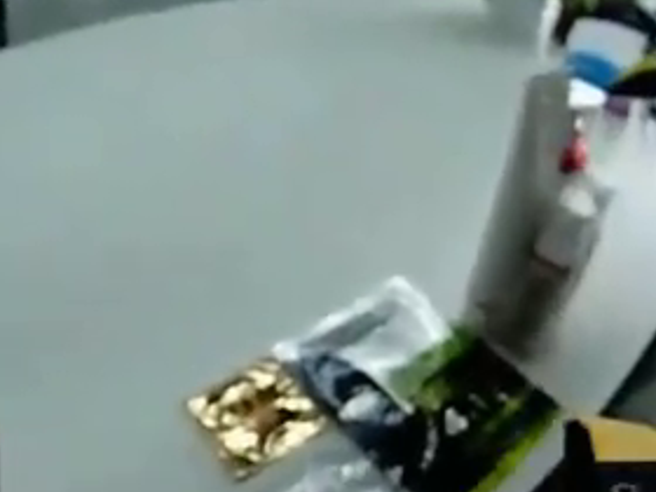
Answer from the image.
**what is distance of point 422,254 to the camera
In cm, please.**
It's 40.1 cm away.

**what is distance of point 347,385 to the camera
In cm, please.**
It's 29.8 cm away.

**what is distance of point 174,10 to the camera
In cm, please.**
It's 105.1 cm away.

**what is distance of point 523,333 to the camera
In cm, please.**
It's 30.4 cm away.

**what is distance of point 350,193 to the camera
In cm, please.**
It's 46.6 cm away.

